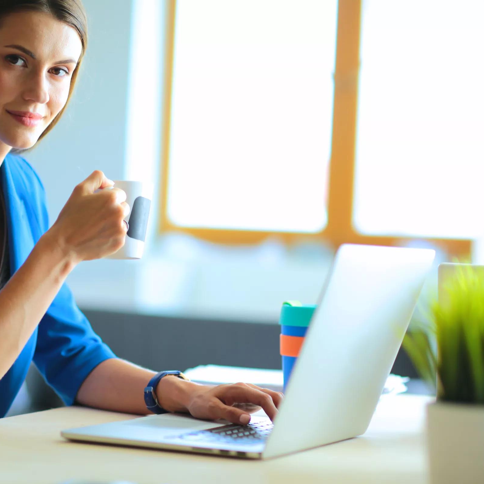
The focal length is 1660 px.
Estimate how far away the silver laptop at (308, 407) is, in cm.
176.6
